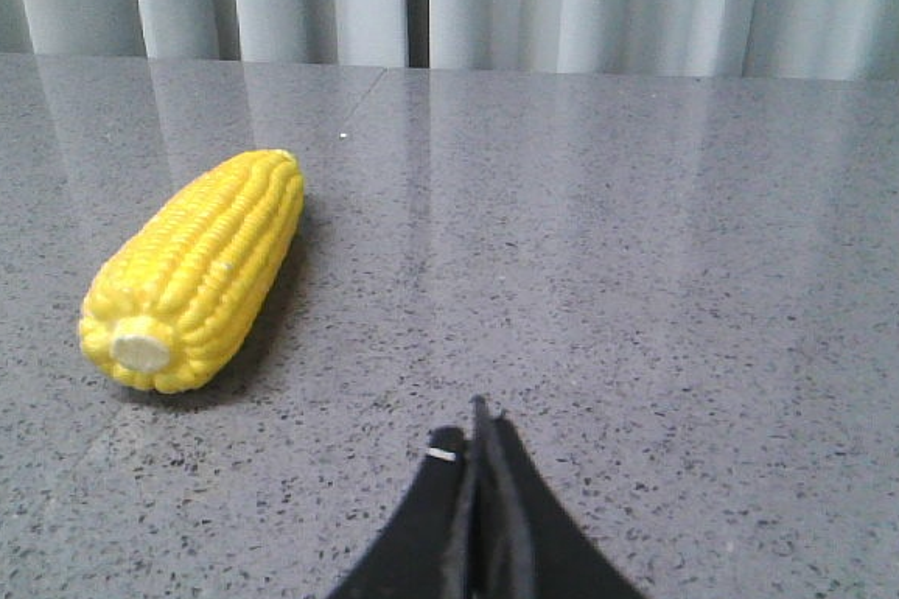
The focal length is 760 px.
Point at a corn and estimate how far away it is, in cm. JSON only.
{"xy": [173, 305], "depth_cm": 23.4}
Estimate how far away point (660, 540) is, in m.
0.203
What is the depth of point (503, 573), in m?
0.075
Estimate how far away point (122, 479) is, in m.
0.221
